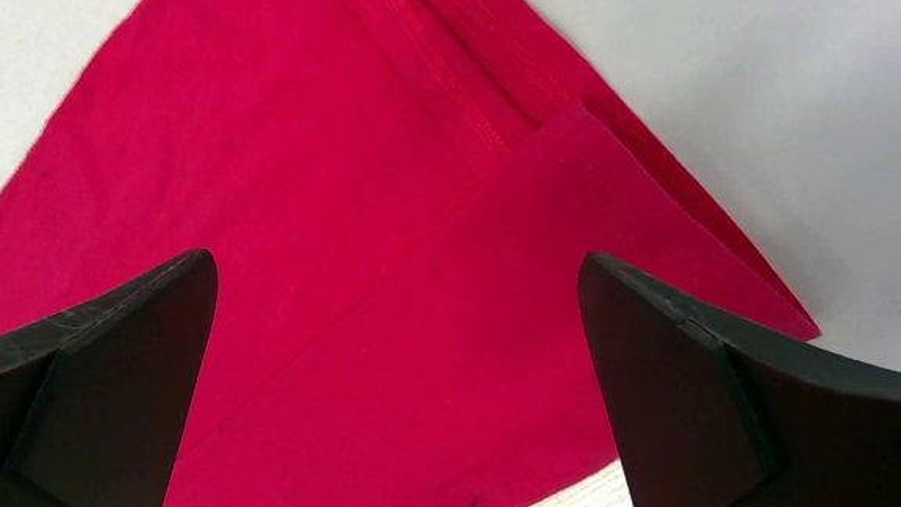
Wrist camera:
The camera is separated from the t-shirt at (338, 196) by 288 millimetres.
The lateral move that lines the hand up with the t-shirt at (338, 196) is 24 millimetres left.
